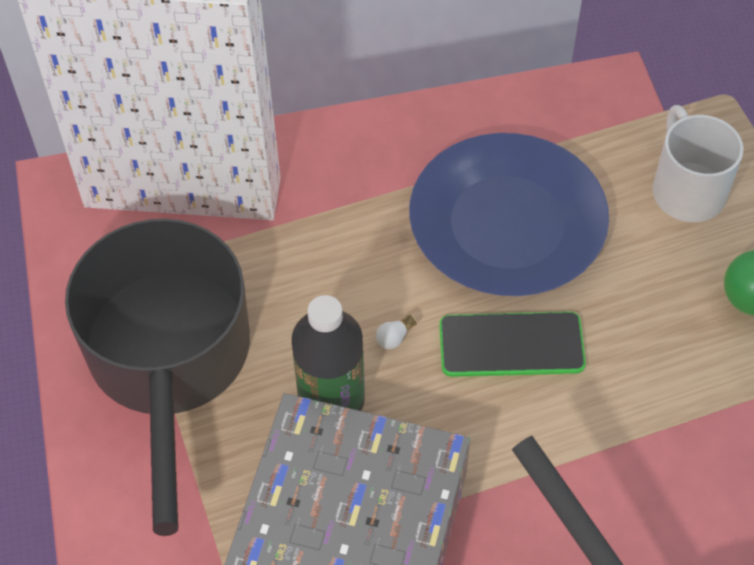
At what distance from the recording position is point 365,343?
1.40m

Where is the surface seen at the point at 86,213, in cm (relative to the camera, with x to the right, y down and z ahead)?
(-31.1, -7.3, 148.8)

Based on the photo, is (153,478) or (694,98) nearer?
(153,478)

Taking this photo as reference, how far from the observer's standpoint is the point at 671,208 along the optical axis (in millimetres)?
1469

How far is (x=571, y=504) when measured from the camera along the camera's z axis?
45.79 inches

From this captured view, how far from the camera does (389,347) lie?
1.38 metres

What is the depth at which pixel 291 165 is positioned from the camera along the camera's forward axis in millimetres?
1520

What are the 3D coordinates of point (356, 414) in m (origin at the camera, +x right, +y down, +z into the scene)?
(-0.018, 0.121, 1.271)

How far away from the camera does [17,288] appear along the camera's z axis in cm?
218.0

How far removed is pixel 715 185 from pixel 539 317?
22.6 centimetres

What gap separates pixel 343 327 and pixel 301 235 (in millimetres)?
250

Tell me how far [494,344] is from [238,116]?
33.8 centimetres

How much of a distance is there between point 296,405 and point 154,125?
12.35 inches

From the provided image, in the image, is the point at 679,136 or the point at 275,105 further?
the point at 275,105

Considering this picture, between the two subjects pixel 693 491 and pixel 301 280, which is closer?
pixel 693 491

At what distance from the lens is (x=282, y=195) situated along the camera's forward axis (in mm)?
1499

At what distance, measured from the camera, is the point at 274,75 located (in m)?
1.82
